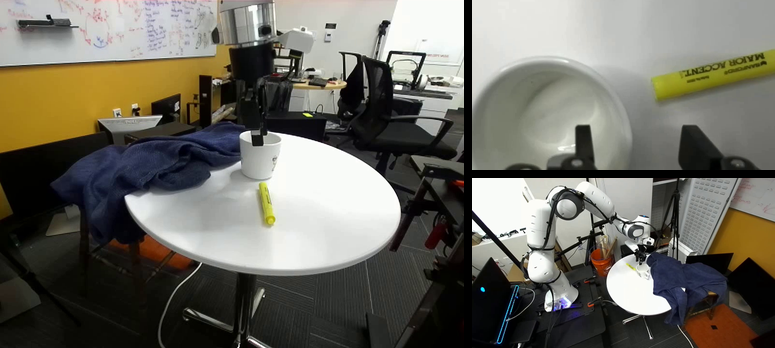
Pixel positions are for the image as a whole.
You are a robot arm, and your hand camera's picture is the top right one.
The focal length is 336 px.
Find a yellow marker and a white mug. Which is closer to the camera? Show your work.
Yellow marker: at (739, 69), depth: about 23.7 cm
White mug: at (549, 94), depth: about 26.5 cm
Compare the depths: 23.7 < 26.5
Answer: yellow marker
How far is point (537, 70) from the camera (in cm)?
19.1
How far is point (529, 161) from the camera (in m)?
0.245
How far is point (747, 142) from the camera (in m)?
0.261
